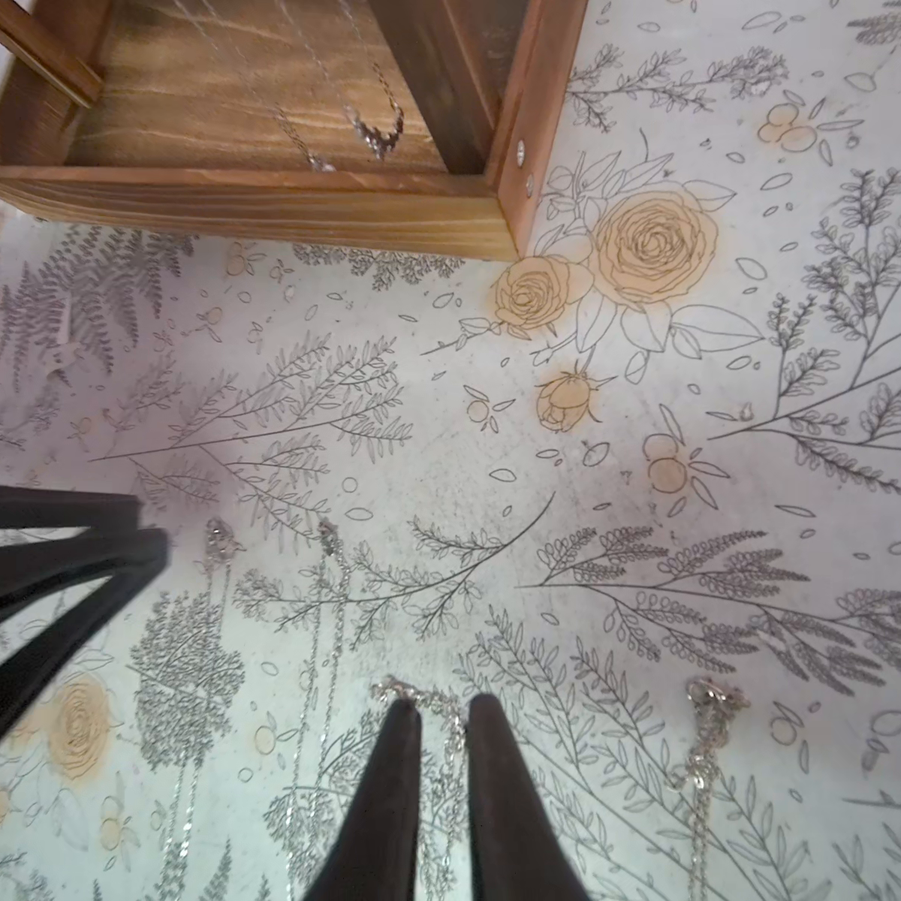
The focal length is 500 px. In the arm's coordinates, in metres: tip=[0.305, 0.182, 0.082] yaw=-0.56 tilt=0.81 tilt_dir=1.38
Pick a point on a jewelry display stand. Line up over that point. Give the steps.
Jewelry display stand: pixel (165, 120)
Spot straight below the gripper: (508, 689)
Gap right in the picture ≈ -0.162 m
Gap up in the picture ≈ 0.234 m
Picture right, in the arm's axes = (cos(yaw), sin(yaw)) = (cos(-0.56), sin(-0.56)) = (0.847, -0.531)
Picture up, in the arm's axes = (-sin(yaw), cos(yaw)) = (0.531, 0.847)
Move = gap right * picture right + gap up * picture up = -0.162 * (0.847, -0.531) + 0.234 * (0.531, 0.847) = (-0.013, 0.284) m
Target = tip + move = (0.305, 0.182) + (-0.013, 0.284) = (0.292, 0.466) m
Distance to move = sqrt((-0.013)^2 + 0.284^2) = 0.284 m
Lined up before the move (within 0.02 m)? 0.284 >= 0.02, so no
